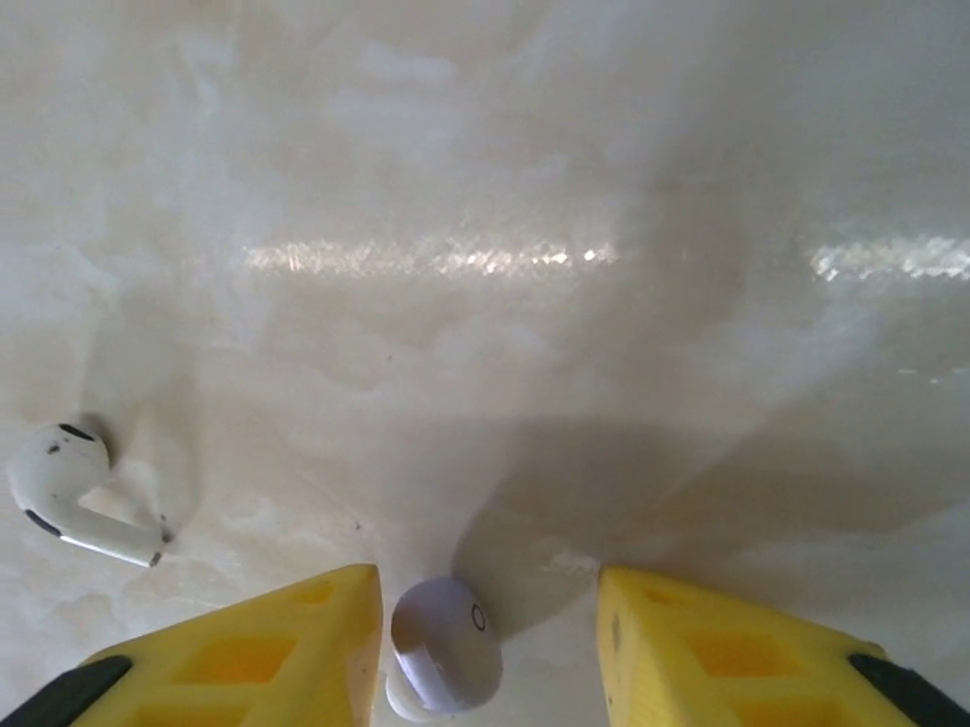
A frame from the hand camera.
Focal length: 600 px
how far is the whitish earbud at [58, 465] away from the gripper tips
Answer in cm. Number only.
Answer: 8
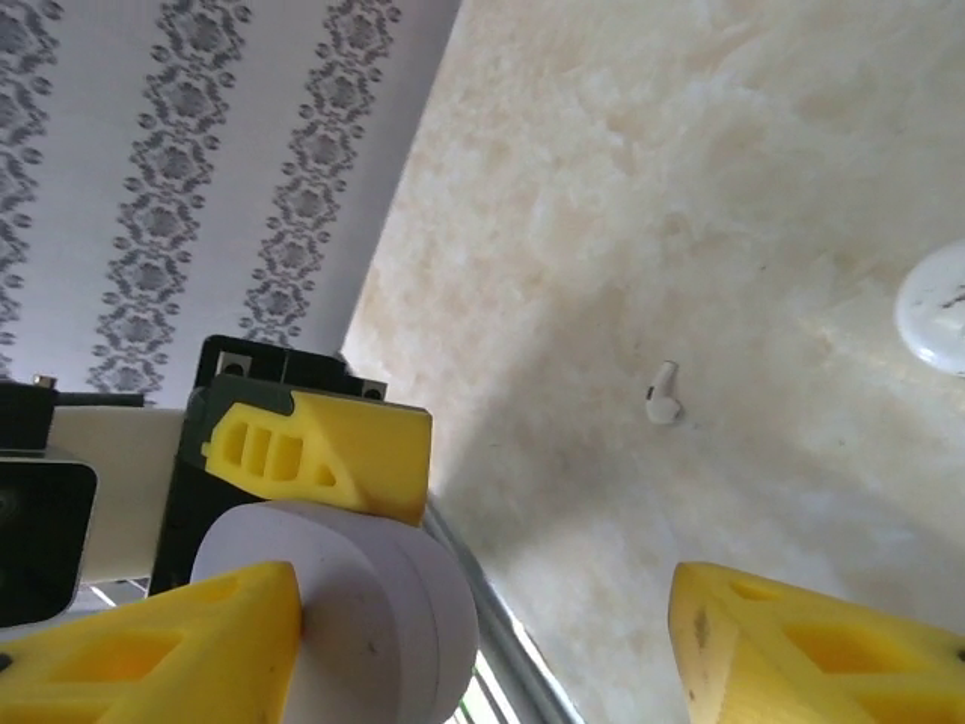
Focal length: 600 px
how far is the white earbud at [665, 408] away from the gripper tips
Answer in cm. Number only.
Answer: 23
